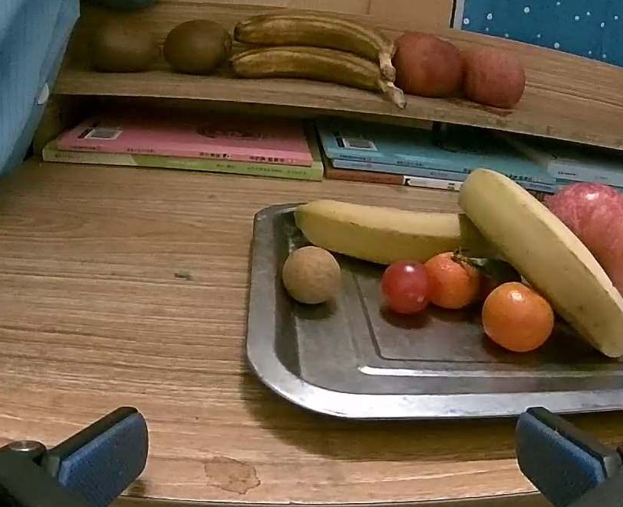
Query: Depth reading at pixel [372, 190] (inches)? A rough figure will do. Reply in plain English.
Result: The camera is 18 in from pixel [372, 190].
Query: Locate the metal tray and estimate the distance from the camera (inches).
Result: [311, 391], 7 in
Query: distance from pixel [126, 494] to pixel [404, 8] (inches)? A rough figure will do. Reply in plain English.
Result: Around 21 in, point to point.
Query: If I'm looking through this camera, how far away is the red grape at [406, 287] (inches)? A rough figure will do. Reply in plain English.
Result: That's 10 in.
